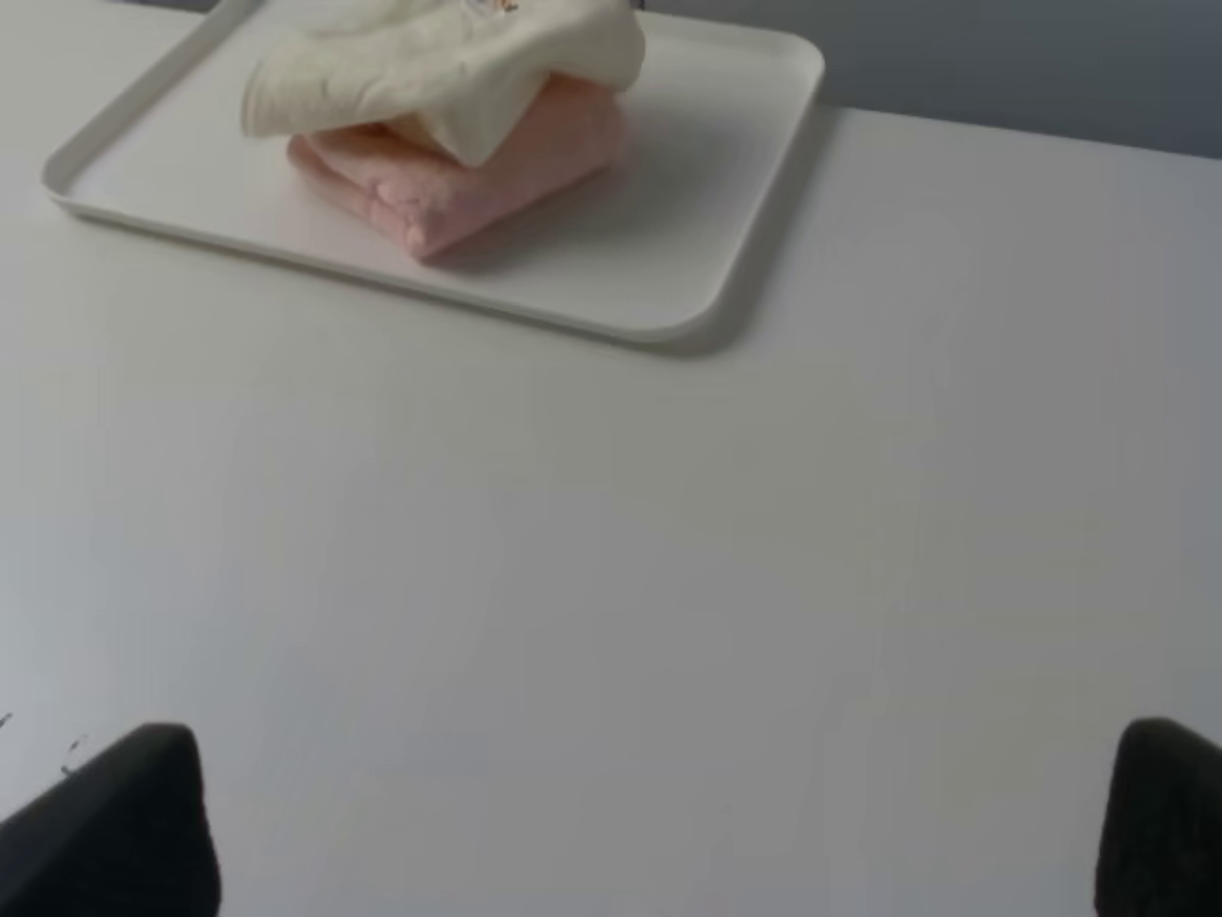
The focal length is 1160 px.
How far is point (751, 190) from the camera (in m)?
0.588
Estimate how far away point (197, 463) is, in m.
0.480
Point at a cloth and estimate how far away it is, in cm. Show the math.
Position in the image: (451, 71)
Endpoints: (249, 83), (632, 83)
Size in the image = 632 - 249 = 383 px
Real size ~ 17.6 cm
Depth = focal length * real size / size in the image = 1160 * 17.6 / 383 = 53.3 cm
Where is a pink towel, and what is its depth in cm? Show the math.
Position in the image: (422, 199)
Endpoints: (333, 204), (625, 138)
Size in the image = sqrt((625 - 333)**2 + (204 - 138)**2) = 299 px
Real size ~ 14.9 cm
Depth = focal length * real size / size in the image = 1160 * 14.9 / 299 = 57.8 cm
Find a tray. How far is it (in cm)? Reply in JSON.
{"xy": [631, 256], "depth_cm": 56.1}
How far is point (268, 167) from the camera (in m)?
0.605
